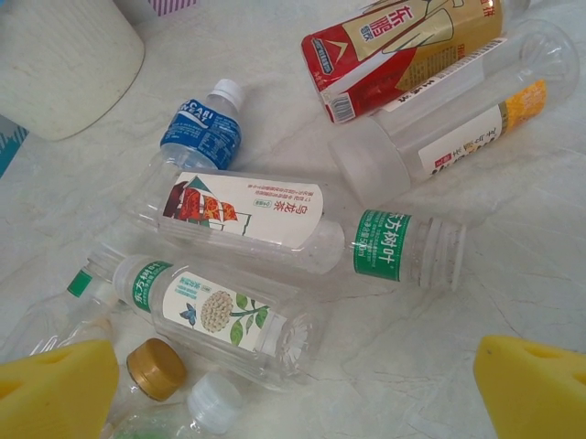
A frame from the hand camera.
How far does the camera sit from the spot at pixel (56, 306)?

27.8 cm or so.

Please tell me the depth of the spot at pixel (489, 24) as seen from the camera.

The spot at pixel (489, 24) sits about 25.2 cm away.

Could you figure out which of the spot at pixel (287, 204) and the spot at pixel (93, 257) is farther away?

I'd go with the spot at pixel (93, 257).

